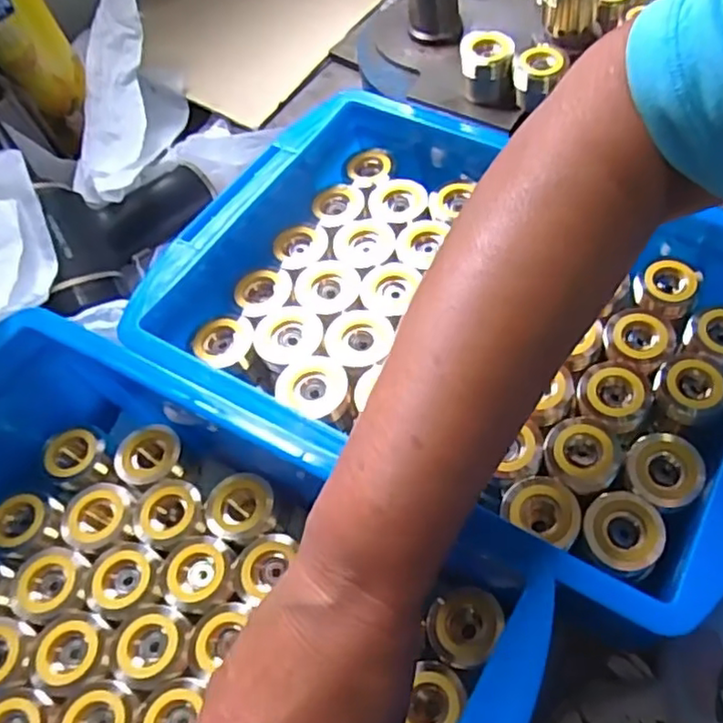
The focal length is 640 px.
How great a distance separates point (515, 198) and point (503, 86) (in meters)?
0.264

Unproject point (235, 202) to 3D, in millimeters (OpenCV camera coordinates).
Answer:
(-76, -100, 427)

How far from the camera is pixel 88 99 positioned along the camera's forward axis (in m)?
0.556

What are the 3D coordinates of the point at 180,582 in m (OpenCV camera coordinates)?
(-0.096, 0.121, 0.368)

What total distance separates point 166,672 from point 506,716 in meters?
0.193

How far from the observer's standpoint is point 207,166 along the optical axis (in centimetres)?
54.7

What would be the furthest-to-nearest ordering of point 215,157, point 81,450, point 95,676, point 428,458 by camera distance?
point 215,157, point 81,450, point 95,676, point 428,458

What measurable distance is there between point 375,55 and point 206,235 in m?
0.239

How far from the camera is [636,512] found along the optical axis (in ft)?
0.990

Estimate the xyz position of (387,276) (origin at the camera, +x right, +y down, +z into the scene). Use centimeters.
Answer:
(1.9, -5.4, 41.4)

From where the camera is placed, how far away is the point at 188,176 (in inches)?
21.38

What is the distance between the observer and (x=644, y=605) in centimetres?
25.3

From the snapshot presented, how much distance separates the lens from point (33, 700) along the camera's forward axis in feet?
1.191

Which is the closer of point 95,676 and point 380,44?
point 95,676

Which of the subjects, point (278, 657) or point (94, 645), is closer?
point (278, 657)

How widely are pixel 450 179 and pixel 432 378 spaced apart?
26.3 cm

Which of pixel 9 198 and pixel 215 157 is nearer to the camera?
pixel 9 198

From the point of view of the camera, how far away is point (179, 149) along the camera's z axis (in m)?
0.540

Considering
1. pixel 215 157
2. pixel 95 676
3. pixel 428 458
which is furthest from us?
pixel 215 157

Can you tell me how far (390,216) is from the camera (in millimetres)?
444

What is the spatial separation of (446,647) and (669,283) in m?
0.252

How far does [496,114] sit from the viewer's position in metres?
0.481

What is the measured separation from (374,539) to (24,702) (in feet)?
0.783
